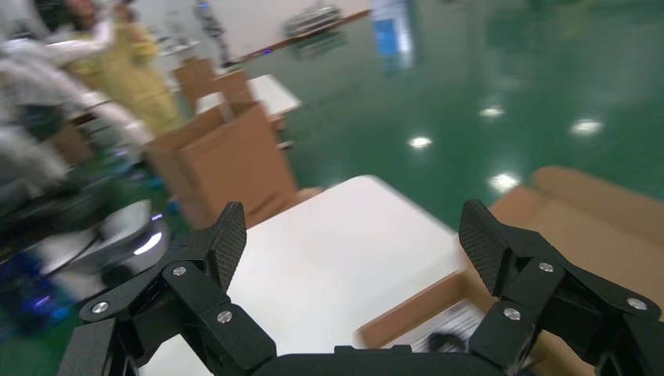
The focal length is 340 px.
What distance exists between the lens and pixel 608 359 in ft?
0.288

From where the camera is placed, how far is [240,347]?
0.073 meters

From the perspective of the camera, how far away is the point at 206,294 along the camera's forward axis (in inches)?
3.50

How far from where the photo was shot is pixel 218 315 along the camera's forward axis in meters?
0.082

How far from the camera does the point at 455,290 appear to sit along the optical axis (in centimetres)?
47.8

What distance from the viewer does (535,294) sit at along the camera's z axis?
8.9cm

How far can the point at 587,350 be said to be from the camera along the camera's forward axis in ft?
0.308
